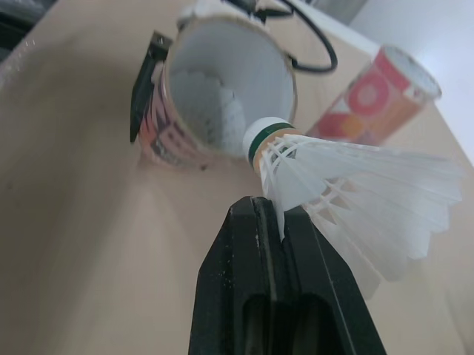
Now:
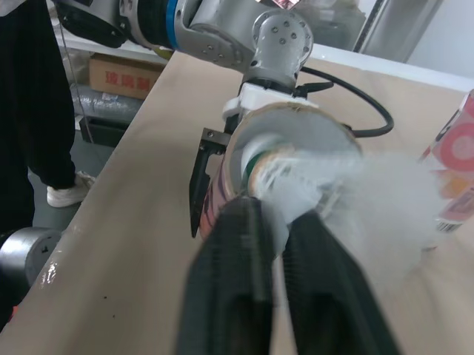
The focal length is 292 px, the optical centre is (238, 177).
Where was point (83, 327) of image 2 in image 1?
out of view
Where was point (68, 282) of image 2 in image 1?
out of view
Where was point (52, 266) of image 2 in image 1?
out of view
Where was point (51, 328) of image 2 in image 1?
out of view
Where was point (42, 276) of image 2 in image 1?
out of view
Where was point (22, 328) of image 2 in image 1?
out of view
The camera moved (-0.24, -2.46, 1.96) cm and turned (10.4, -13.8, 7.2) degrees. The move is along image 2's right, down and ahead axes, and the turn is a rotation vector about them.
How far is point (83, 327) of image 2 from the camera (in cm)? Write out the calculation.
In image 1: out of view, so can't triangulate
Depth by eye ≈ 18.6 cm
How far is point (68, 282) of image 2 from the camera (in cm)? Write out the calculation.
In image 1: out of view, so can't triangulate
Depth by eye ≈ 20.4 cm
